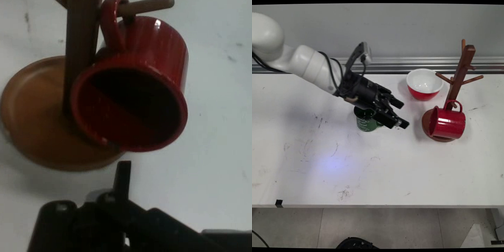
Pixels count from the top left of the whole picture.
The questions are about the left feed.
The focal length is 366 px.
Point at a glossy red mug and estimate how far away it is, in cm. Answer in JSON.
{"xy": [137, 91], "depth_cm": 38.5}
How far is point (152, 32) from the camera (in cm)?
32.0
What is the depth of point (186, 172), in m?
0.394
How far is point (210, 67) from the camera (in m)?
0.515
